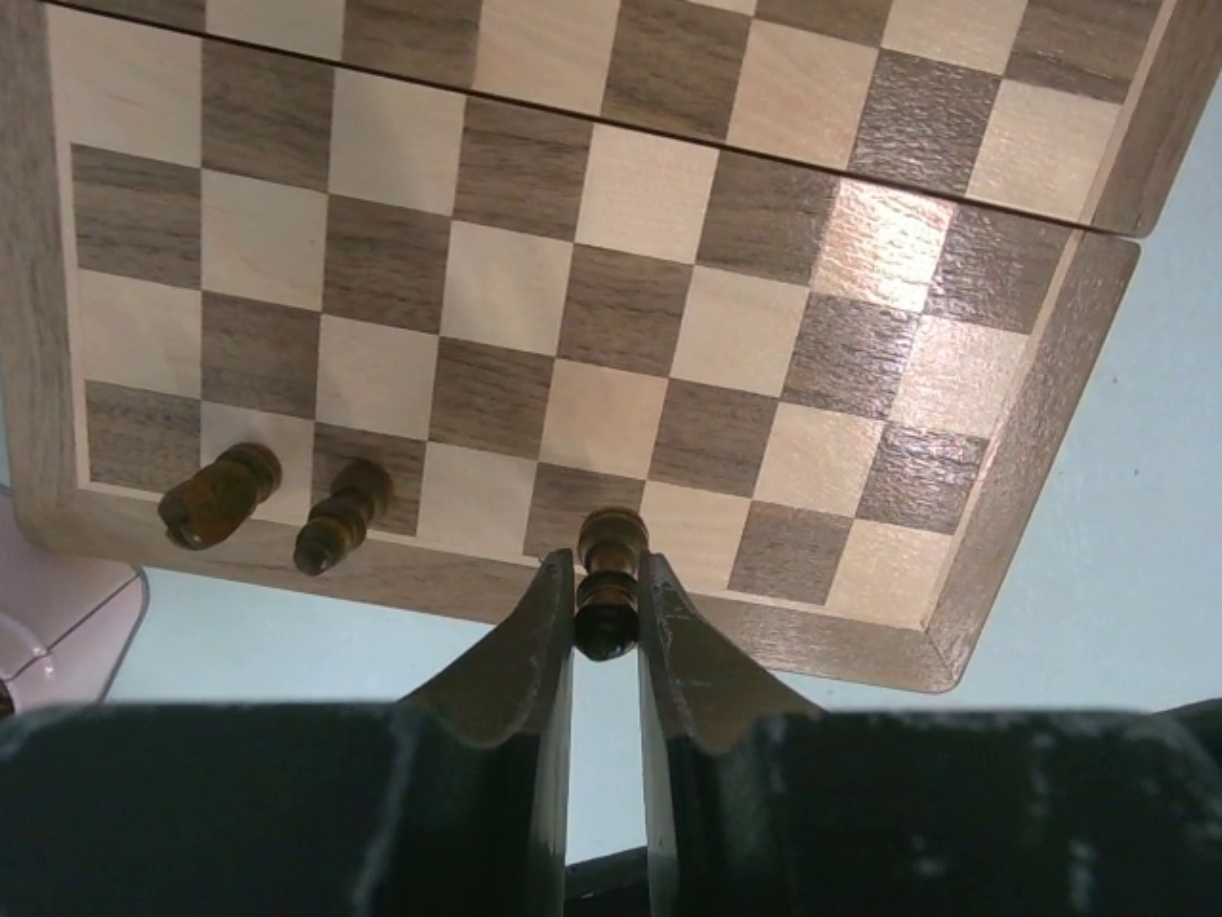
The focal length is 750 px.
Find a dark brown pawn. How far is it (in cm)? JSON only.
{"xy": [210, 505], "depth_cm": 17.6}
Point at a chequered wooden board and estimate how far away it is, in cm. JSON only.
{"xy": [986, 100], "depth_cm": 17.5}
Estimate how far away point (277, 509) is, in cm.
20.9
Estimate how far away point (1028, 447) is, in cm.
20.6
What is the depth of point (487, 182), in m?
0.18
